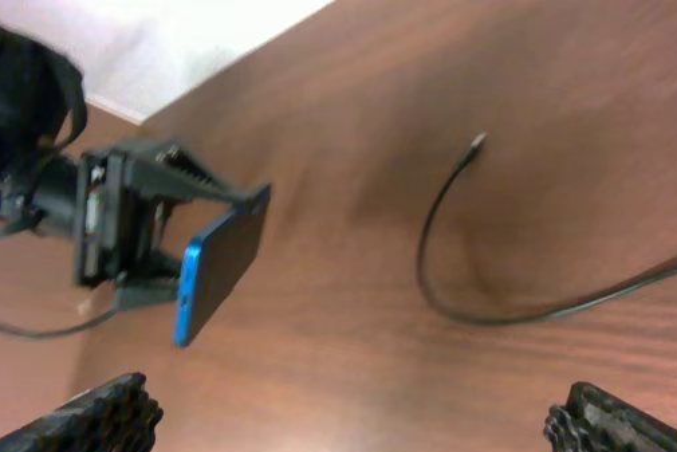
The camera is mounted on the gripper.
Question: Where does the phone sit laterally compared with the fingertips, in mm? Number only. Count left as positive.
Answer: 93

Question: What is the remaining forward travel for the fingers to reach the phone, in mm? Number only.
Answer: 189

